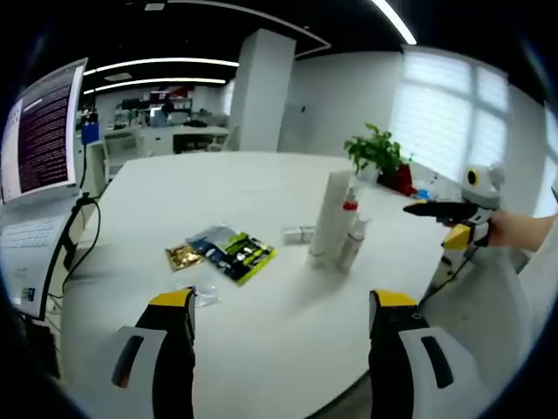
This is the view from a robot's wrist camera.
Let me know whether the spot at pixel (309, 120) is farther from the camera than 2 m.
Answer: Yes.
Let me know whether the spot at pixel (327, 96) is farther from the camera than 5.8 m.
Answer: No.
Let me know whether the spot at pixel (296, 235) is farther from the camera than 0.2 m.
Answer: Yes.
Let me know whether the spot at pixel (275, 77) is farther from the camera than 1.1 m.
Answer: Yes.
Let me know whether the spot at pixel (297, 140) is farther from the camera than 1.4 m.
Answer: Yes.
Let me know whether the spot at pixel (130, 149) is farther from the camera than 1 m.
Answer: Yes.
